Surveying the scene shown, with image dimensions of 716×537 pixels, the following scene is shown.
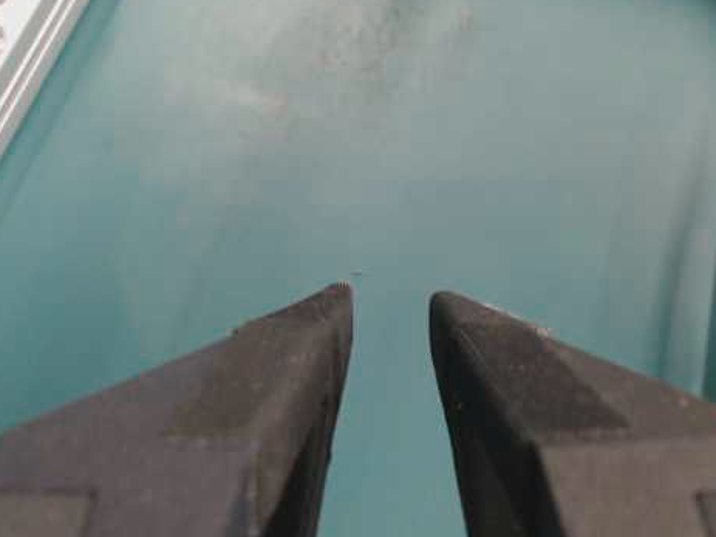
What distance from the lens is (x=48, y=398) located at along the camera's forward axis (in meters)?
0.257

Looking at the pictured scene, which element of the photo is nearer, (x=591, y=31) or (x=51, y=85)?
(x=51, y=85)

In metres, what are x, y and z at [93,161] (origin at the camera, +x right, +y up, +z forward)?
(-0.078, 0.031, 0.291)

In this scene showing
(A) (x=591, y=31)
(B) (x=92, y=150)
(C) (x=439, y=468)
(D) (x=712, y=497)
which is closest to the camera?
(D) (x=712, y=497)

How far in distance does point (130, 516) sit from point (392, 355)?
20.6cm

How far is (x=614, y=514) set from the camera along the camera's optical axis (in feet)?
0.228

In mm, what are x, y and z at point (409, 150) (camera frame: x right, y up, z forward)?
(16, 37, 307)

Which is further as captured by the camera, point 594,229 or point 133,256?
point 594,229

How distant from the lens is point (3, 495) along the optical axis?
0.072m

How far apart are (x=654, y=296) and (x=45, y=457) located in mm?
244

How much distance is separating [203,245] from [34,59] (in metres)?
0.076

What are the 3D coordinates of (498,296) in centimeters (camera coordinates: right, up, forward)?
(4.1, -0.8, 28.7)

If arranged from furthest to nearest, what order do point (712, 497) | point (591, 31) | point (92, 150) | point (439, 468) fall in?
point (591, 31), point (92, 150), point (439, 468), point (712, 497)

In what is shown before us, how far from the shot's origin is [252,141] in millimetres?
301

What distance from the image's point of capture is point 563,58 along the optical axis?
1.089 ft

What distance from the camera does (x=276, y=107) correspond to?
30.8 centimetres

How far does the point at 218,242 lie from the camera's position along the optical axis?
284 millimetres

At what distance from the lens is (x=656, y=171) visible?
1.034 ft

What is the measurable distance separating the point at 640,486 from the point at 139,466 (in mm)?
38

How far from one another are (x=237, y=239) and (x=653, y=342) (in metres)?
0.125

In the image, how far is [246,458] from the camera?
76 mm

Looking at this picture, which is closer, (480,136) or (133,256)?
(133,256)

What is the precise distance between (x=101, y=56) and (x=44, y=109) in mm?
26
